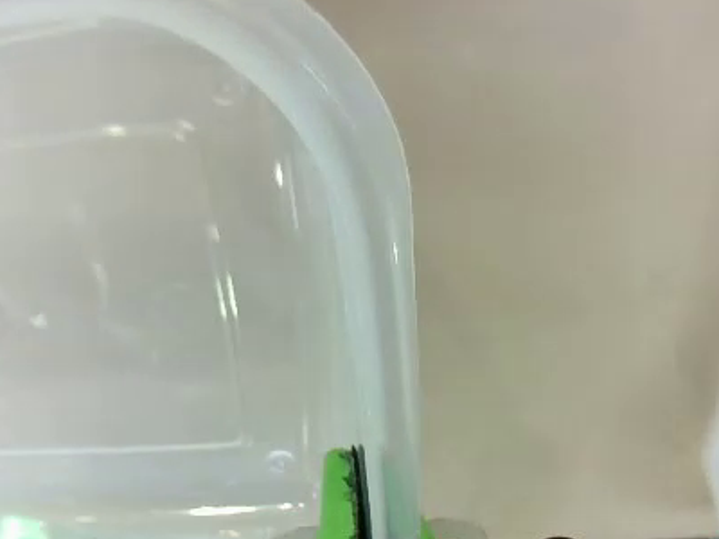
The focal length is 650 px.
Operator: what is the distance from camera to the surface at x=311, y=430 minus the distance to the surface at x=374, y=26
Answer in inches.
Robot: By about 1.9in.
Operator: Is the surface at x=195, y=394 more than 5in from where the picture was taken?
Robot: yes
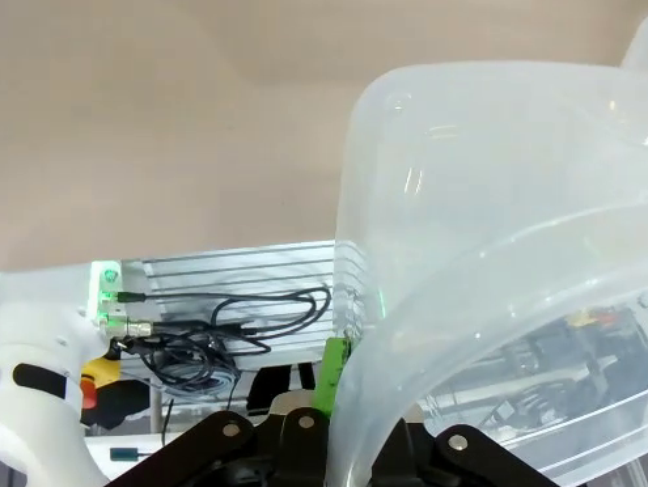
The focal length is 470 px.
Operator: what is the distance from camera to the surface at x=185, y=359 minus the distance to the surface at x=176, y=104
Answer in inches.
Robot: By about 17.3in.
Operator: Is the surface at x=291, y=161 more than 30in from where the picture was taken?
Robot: no
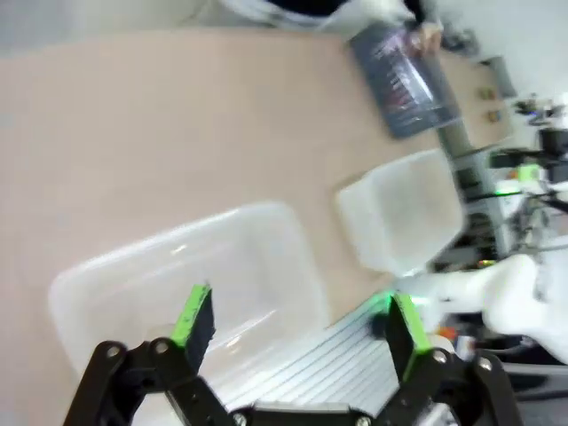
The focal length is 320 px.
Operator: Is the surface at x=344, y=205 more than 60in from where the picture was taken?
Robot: no
